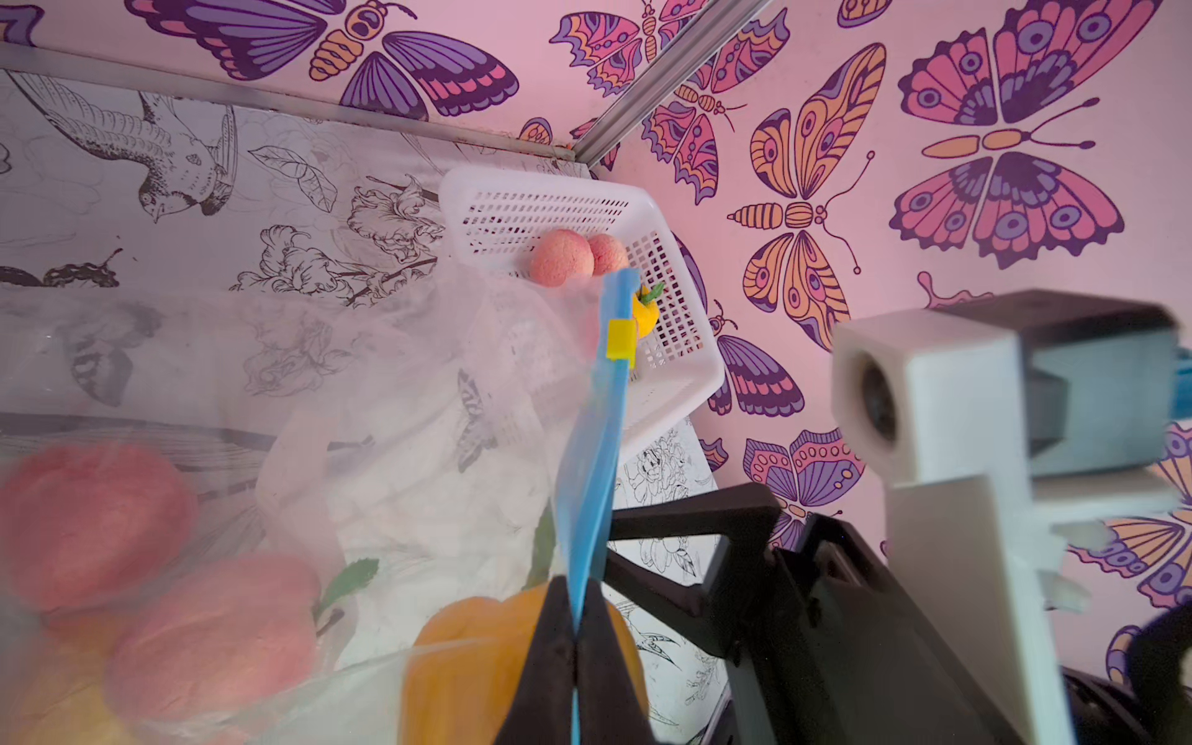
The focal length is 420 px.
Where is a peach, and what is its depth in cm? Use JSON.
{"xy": [97, 505], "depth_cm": 19.0}
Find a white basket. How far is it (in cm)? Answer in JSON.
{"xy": [498, 205], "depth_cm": 39.3}
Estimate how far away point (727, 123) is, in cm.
57.4
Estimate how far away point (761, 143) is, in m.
0.553
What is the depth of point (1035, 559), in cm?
7.8
